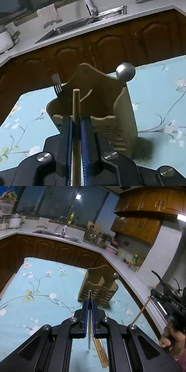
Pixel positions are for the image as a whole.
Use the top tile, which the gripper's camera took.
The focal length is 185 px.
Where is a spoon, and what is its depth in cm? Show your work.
Location: (125, 71)
Edges: (115, 70), (135, 74)
Span in pixels = √((135 - 115)² + (74 - 70)²) = 20 px
Real span ≈ 3.6 cm
Distance = focal length × real span / span in pixels = 185 × 3.6 / 20 = 33.3 cm
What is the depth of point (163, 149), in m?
0.304
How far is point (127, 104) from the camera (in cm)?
30.9
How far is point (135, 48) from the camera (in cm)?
128.6
